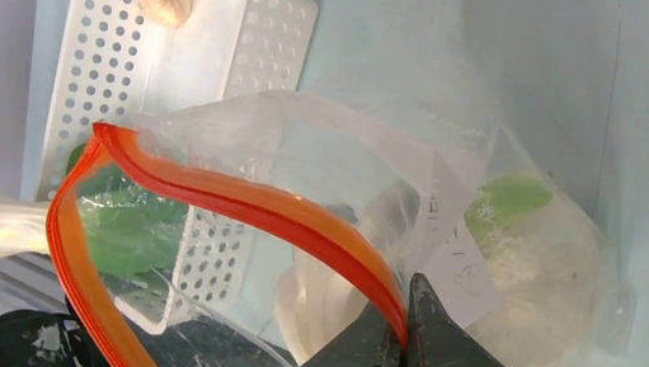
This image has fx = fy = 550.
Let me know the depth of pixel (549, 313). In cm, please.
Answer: 30.7 cm
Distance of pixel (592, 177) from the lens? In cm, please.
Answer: 31.7 cm
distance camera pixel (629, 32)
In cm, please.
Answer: 30.7 cm
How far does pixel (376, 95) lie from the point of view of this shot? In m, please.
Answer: 0.417 m
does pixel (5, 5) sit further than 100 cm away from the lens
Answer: no
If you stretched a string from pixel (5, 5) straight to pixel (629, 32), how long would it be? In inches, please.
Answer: 27.7 in
